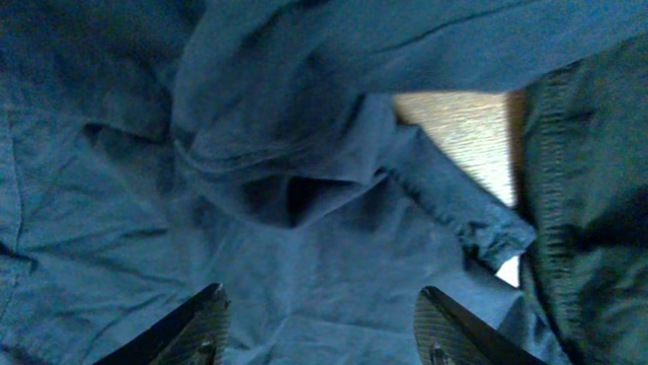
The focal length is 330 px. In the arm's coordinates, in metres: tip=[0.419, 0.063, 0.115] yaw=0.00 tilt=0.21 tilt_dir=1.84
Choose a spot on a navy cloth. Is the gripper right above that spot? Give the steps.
Navy cloth: pixel (268, 186)
Spot straight below the gripper: (331, 203)
Offset right in the picture: about -0.037 m
Offset up in the picture: about 0.010 m
Picture right, in the arm's axes = (cos(yaw), sin(yaw)) = (cos(0.00), sin(0.00)) = (1.000, 0.000)
Picture up, in the arm's axes = (-sin(yaw), cos(yaw)) = (0.000, 1.000)
Move = offset right * picture right + offset up * picture up = -0.037 * (1.000, 0.000) + 0.010 * (0.000, 1.000) = (-0.037, 0.010) m
Goal = tip + move = (0.419, 0.063) + (-0.037, 0.010) = (0.382, 0.073) m
Length of the move = sqrt((-0.037)^2 + 0.010^2) = 0.038 m
Lined up (within 0.02 m)? 0.038 >= 0.02, so no
